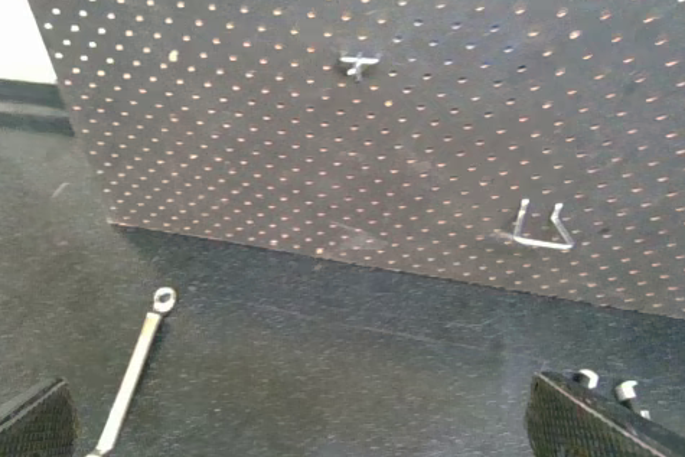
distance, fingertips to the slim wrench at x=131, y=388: 39 centimeters
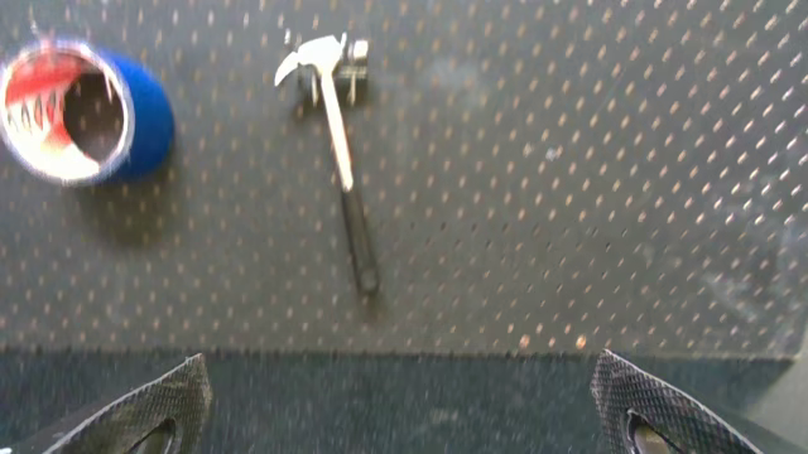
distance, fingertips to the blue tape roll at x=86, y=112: 35 centimeters
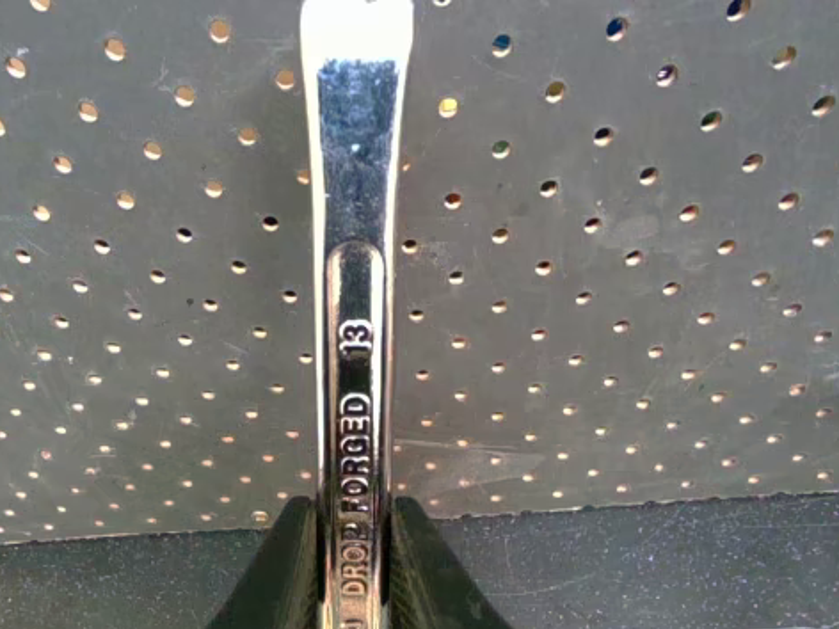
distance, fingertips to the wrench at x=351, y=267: 5 centimeters
